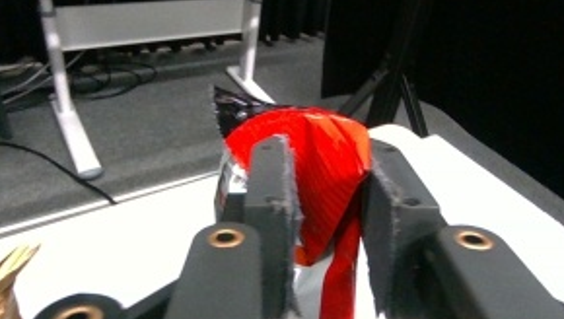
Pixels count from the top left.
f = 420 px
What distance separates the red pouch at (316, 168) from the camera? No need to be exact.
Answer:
approximately 10 cm
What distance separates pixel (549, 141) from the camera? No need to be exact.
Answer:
approximately 123 cm
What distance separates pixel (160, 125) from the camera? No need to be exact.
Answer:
approximately 155 cm
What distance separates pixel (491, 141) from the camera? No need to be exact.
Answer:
approximately 139 cm
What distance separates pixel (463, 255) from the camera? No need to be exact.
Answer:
approximately 7 cm
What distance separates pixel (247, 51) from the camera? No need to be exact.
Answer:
approximately 172 cm
